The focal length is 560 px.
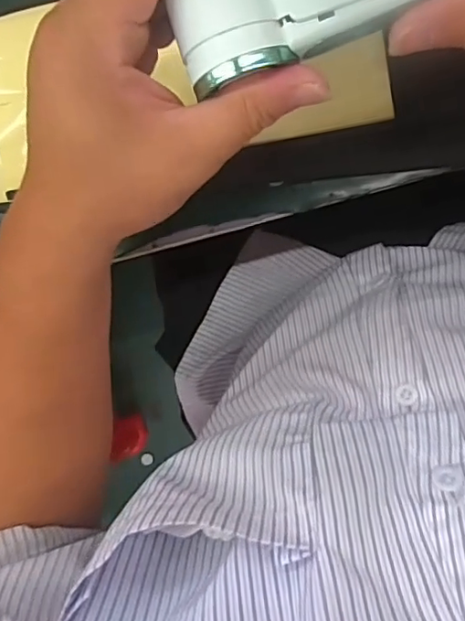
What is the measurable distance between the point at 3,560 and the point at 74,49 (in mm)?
228

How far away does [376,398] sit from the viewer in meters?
0.30

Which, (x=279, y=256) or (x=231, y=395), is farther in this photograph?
(x=279, y=256)

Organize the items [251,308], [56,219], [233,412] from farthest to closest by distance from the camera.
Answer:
[251,308], [233,412], [56,219]

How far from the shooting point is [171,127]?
7.52 inches

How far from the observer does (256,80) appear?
0.19 m

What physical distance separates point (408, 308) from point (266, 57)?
7.17 inches

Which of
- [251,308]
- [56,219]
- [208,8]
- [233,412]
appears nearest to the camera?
[208,8]

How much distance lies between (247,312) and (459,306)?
0.18 meters

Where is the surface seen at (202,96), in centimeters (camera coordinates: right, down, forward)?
(-1.1, -7.6, 19.1)

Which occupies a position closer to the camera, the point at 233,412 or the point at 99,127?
the point at 99,127

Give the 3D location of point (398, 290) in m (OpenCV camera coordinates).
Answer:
(0.099, -0.013, 0.334)

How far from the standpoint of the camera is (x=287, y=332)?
13.87 inches

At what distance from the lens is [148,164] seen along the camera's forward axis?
0.637ft

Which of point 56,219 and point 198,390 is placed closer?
point 56,219

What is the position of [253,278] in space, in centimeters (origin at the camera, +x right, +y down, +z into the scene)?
(1.8, -2.8, 46.5)

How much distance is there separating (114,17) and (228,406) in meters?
0.23

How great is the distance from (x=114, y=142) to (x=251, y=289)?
28.5cm

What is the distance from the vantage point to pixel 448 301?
32.6 cm

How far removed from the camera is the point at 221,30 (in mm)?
177

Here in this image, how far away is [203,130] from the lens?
193mm

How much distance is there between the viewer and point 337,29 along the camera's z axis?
0.18 meters

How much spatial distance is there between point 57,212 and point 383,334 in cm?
18.8
